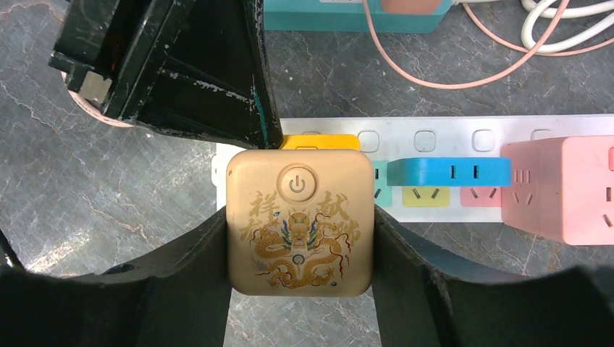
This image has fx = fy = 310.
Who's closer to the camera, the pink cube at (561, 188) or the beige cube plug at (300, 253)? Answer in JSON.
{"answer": "beige cube plug"}
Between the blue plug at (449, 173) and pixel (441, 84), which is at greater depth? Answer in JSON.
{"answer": "pixel (441, 84)"}
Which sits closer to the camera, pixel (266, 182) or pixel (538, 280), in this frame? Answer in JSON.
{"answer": "pixel (538, 280)"}
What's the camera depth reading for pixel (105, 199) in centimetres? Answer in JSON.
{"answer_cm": 27}
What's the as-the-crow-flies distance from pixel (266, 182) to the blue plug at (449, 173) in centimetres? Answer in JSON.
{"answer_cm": 11}
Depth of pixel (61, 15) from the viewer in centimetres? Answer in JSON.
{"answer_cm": 27}
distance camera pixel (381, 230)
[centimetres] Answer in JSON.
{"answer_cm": 12}
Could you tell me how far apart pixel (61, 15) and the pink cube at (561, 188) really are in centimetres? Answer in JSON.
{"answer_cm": 40}
